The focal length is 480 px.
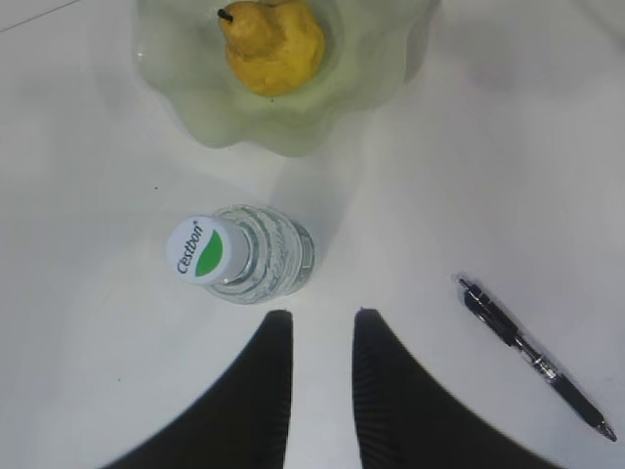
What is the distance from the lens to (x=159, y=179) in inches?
16.19

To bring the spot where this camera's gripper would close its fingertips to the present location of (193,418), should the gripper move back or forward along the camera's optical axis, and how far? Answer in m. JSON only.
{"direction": "back", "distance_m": 0.047}

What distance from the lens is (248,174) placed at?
398mm

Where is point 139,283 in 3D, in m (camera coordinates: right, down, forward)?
(-0.146, 0.055, 0.406)

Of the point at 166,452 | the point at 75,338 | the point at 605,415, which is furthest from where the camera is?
the point at 75,338

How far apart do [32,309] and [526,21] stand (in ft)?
1.541

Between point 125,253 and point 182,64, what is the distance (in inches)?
6.44

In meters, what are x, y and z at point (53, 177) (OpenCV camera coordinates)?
(-0.230, -0.037, 0.429)

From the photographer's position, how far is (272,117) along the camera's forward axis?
0.392 m

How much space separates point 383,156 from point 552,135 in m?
0.124

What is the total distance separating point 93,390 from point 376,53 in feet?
1.179

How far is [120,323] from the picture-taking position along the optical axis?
405mm

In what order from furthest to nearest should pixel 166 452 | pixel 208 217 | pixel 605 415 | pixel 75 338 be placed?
pixel 75 338
pixel 605 415
pixel 208 217
pixel 166 452

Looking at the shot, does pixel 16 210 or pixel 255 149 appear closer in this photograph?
pixel 255 149

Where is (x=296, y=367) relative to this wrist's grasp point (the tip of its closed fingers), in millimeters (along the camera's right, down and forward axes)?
(-15, 85, 256)

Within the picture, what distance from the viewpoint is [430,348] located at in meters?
0.361

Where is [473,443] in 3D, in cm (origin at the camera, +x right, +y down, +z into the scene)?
(2.2, 3.1, 6.6)

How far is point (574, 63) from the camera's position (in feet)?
1.187

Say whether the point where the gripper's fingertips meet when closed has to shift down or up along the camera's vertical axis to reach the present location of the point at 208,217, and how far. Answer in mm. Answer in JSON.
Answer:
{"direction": "up", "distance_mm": 32}

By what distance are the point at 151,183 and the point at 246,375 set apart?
0.354 m

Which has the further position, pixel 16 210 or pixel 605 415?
pixel 16 210

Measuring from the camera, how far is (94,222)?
0.418 meters

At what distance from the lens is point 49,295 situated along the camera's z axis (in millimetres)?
419

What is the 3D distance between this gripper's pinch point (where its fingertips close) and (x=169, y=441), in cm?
5.8

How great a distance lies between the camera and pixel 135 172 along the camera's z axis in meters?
0.416

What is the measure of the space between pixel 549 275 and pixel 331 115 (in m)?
0.199
